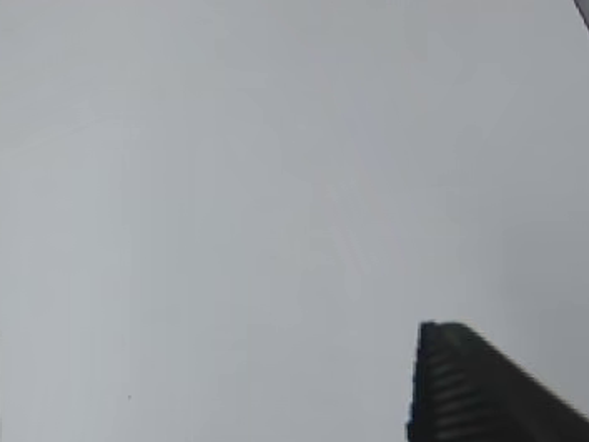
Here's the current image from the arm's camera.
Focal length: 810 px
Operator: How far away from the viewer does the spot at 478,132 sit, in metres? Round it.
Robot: 0.49
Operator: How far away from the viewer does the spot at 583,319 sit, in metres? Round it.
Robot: 0.42
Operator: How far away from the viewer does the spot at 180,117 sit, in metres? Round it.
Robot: 0.47
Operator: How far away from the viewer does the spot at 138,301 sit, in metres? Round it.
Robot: 0.39
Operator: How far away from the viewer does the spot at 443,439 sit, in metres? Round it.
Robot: 0.11
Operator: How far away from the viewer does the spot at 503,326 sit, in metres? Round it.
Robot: 0.41
